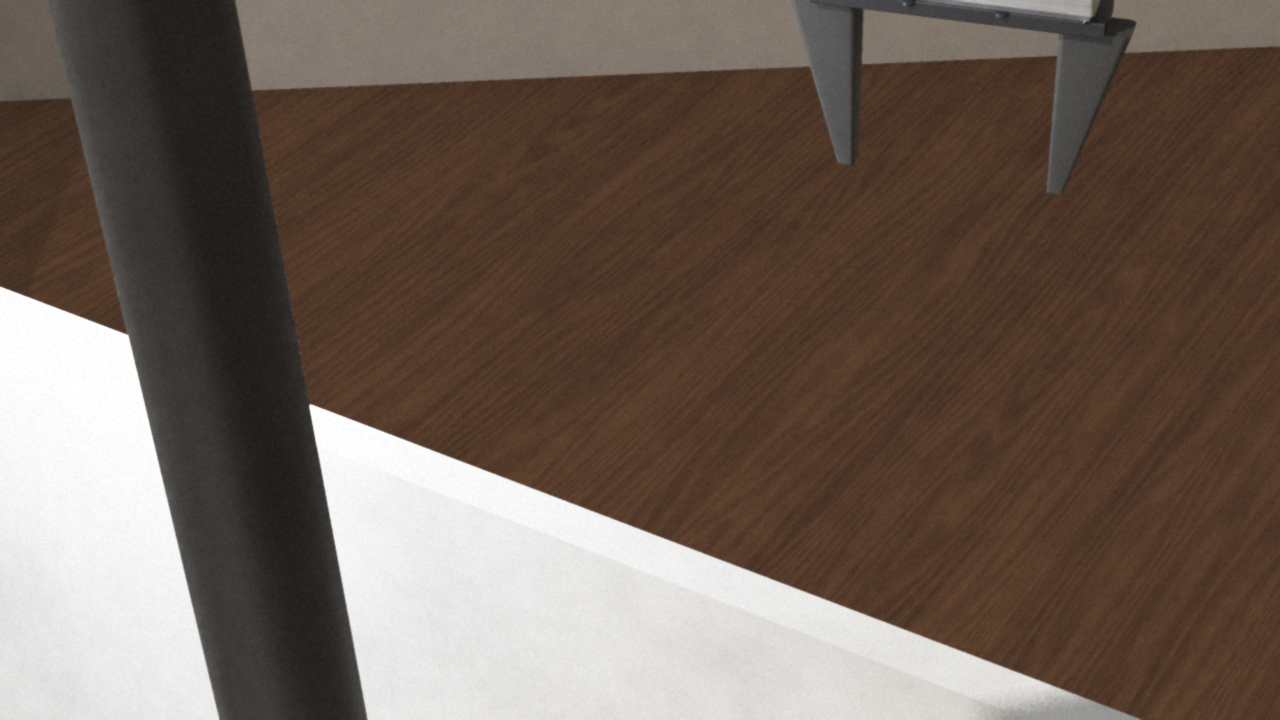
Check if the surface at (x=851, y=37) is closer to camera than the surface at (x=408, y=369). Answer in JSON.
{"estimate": true}
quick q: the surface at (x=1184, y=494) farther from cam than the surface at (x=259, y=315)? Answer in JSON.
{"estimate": true}
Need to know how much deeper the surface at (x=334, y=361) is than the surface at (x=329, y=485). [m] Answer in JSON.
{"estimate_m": 2.20}
